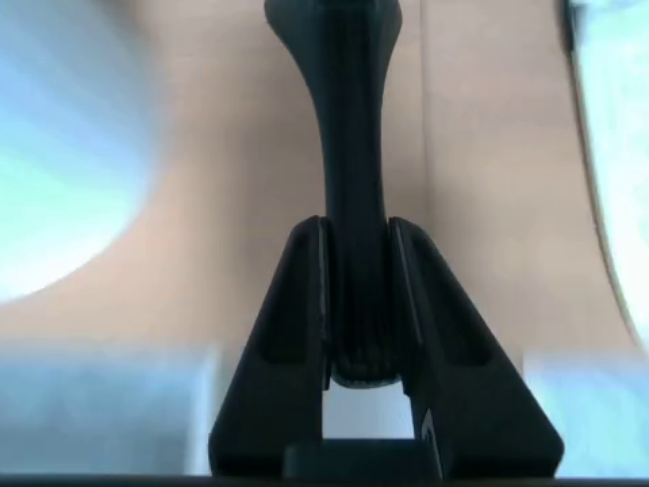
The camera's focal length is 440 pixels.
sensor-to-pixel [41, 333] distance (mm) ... 258
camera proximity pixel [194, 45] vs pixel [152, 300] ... pixel [152, 300]
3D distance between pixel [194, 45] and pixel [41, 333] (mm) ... 205
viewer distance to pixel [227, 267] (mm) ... 248
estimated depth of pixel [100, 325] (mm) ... 252
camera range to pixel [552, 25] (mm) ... 262
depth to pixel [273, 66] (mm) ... 282
